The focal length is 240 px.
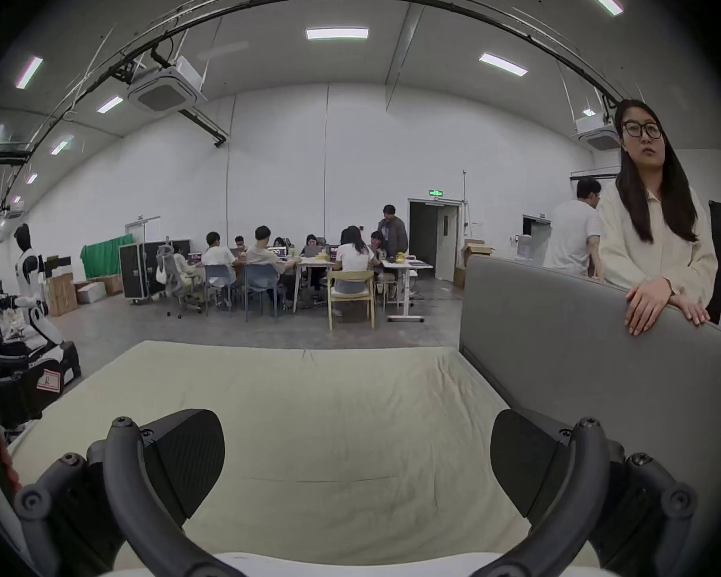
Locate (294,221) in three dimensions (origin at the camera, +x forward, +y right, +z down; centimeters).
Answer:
(550.2, -156.9, -160.9)

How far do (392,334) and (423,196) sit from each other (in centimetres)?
413.1

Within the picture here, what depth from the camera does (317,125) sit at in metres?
5.006

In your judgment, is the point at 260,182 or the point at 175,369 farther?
the point at 260,182

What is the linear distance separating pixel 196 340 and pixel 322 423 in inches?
99.21

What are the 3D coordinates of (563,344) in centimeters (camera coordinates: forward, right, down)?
(51.5, 58.2, 15.0)

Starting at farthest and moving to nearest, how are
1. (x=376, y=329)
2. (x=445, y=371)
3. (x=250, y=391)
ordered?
(x=376, y=329), (x=445, y=371), (x=250, y=391)

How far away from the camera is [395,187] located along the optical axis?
18.004ft

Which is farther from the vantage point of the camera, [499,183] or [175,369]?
[499,183]

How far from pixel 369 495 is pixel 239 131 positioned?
7.061m

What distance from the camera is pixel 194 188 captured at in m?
5.033

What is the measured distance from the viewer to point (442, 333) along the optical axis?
2.836 metres

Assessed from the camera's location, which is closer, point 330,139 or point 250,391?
point 250,391

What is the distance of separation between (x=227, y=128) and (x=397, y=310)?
6173 millimetres

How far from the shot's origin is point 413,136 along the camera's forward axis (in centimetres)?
520.2

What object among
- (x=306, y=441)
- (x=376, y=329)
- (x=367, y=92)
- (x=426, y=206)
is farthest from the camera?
(x=426, y=206)

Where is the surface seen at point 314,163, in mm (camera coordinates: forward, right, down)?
(5226, -1086, -3003)

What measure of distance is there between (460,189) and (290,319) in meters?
5.182

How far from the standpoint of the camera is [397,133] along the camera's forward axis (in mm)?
5166

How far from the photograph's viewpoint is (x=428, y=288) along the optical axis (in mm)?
5476

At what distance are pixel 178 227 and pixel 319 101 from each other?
495.1 centimetres

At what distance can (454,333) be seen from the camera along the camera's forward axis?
2.847 metres

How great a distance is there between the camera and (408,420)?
27.74 inches
